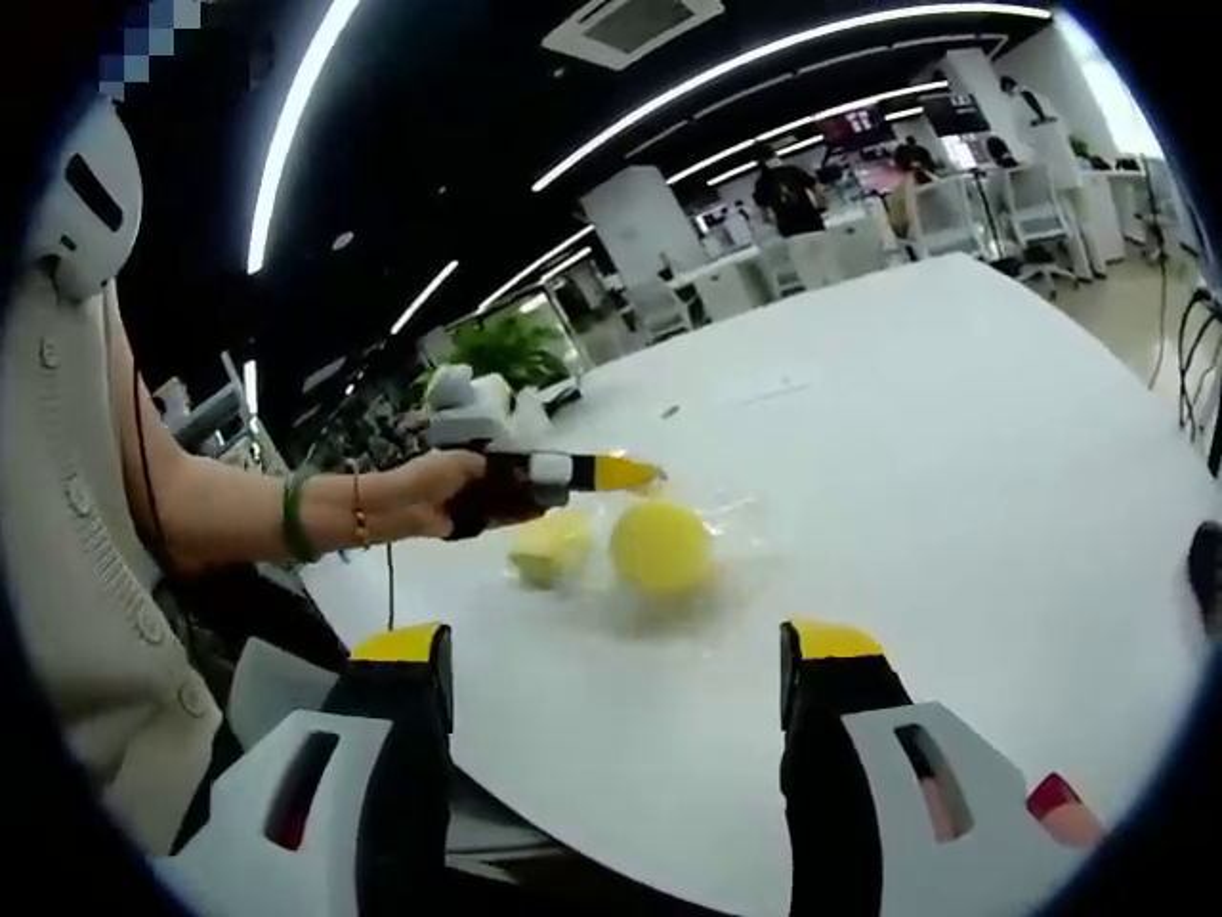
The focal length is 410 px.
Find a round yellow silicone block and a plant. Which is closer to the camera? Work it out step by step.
Round yellow silicone block: at (659, 539), depth ~ 30.9 cm
Plant: at (506, 344), depth ~ 89.6 cm
Depths: 30.9 < 89.6
Answer: round yellow silicone block
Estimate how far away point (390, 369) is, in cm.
520.6
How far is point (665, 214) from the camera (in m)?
5.003
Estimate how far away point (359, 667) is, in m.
0.076
